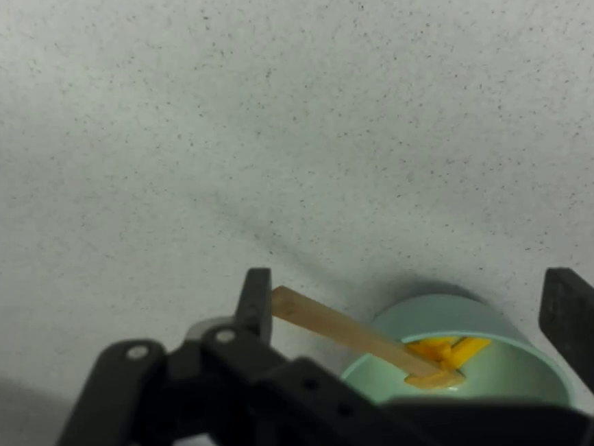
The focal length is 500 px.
(1) How far away does point (576, 311) sit from the point where this was shot?
Solution: ~0.136 meters
(2) What's the distance from my viewpoint to the bowl at (449, 311)?
Solution: ~0.333 meters
(3) Guess how far the handle at (339, 325) is from the lens.
Solution: ~0.242 meters
(4) Between point (473, 245) and point (405, 37), which is further from where the shot was taken?
Solution: point (473, 245)
(5) How far is point (303, 28) from me, looking through this camera?
Solution: ~0.298 meters
(6) Quick one: point (251, 31) nearer the lens than point (258, 335)?
Solution: no
(7) So how far away from us is point (116, 80) in this picture?
Solution: ~0.326 meters
(8) How far does the bowl at (449, 311) sit from point (405, 37)?
Solution: ~0.177 meters
